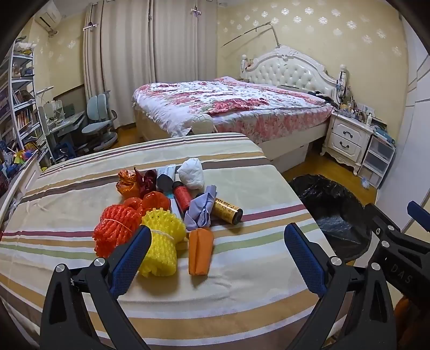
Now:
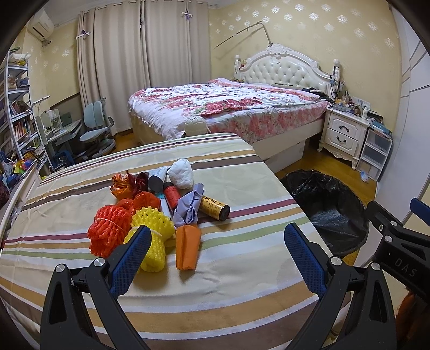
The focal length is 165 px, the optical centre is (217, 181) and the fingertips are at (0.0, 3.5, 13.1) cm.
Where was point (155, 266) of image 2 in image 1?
[165, 270]
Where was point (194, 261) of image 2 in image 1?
[206, 266]
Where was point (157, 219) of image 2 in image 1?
[169, 221]
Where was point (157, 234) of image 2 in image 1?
[169, 238]
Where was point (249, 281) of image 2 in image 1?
[261, 287]
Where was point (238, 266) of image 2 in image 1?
[250, 272]
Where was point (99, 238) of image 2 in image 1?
[107, 240]
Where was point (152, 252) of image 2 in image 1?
[165, 257]
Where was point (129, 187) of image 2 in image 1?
[136, 184]
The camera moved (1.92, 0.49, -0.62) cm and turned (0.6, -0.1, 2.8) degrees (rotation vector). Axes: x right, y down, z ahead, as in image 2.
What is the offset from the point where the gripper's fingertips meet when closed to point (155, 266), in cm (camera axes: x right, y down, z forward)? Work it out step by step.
In image 1: (165, 270)
Lens distortion: too large to triangulate
Depth ≈ 14.9 cm
Right of the camera ≈ -6.5 cm
Down from the camera ≈ 9.0 cm
Offset = (right, down, depth) - fingertips = (-6.5, 9.0, 14.9) - (0.0, 3.5, 13.1) = (-6.5, 5.5, 1.8) cm
If I closed now, would that point be between the fingertips? no
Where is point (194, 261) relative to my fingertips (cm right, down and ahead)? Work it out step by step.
In image 1: (206, 266)
Lens distortion: too large to triangulate
Depth ≈ 16.7 cm
Right of the camera ≈ -2.6 cm
Down from the camera ≈ 8.9 cm
Offset = (right, down, depth) - fingertips = (-2.6, 8.9, 16.7) - (0.0, 3.5, 13.1) = (-2.6, 5.4, 3.6) cm
If I closed now, would that point be between the fingertips? no
